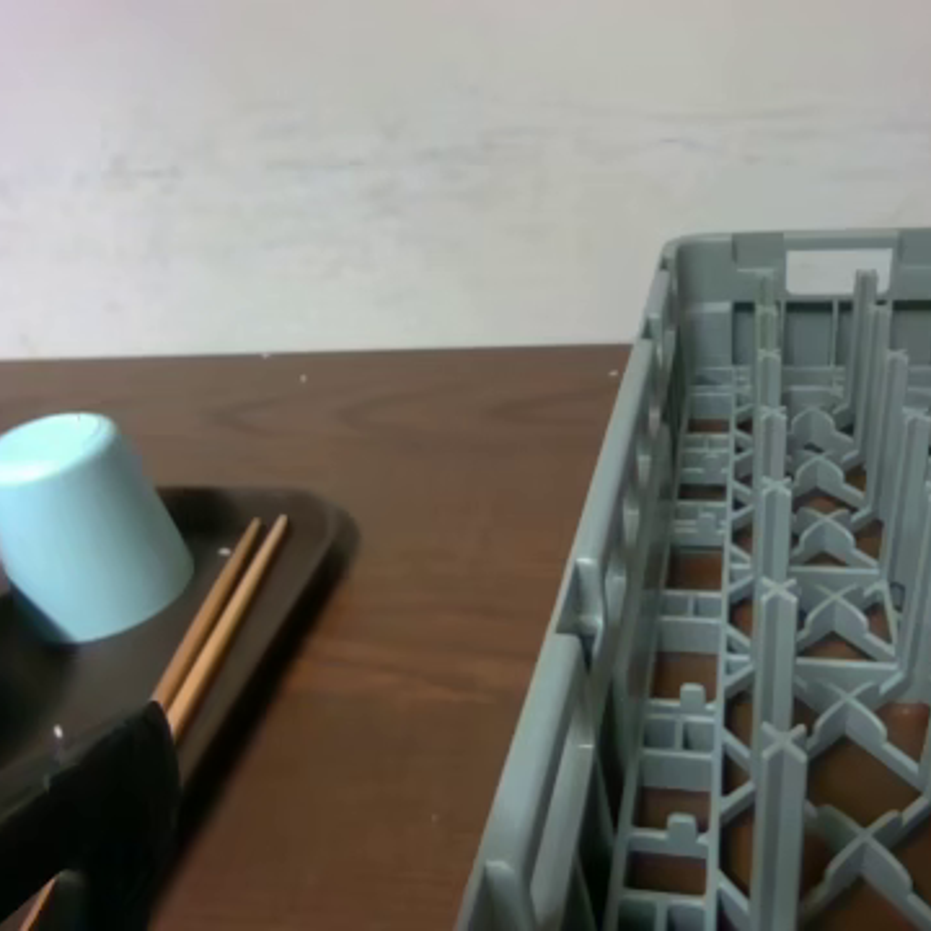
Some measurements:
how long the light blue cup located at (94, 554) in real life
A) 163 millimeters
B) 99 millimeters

B) 99 millimeters

